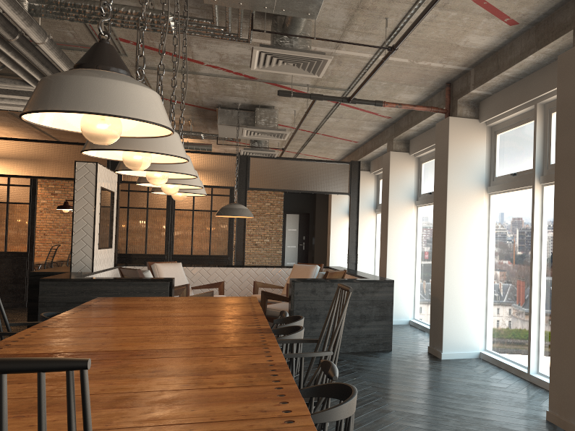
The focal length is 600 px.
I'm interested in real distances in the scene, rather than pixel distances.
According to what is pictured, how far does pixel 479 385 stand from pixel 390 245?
13.8 ft

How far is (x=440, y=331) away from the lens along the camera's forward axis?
643 cm

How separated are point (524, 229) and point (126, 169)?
13.2ft

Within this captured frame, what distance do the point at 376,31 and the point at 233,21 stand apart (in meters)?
1.21

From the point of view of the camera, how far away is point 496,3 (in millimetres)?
4361

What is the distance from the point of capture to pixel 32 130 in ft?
40.6

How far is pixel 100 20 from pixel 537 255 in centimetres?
448

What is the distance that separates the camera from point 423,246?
8917 millimetres

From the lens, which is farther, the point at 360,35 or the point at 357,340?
the point at 357,340

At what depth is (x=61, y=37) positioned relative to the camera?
6.43 meters

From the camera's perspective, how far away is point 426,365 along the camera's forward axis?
6030mm

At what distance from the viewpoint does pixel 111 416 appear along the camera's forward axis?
5.66 feet

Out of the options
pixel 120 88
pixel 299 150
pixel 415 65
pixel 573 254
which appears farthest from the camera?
pixel 299 150

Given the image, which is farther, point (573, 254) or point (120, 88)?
point (573, 254)

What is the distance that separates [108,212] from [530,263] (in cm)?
563

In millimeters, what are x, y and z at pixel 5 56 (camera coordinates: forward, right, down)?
(5940, -2299, -1339)

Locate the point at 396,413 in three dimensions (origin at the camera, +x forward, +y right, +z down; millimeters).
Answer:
(4361, 794, 1462)

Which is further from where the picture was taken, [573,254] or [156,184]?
[573,254]

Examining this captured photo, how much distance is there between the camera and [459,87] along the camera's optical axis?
6434 mm

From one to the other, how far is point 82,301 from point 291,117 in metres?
4.11

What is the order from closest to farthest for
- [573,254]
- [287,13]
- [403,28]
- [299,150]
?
[573,254] < [287,13] < [403,28] < [299,150]

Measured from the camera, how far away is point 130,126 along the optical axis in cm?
199

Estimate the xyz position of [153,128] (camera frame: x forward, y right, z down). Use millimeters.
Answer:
(1953, -378, -257)
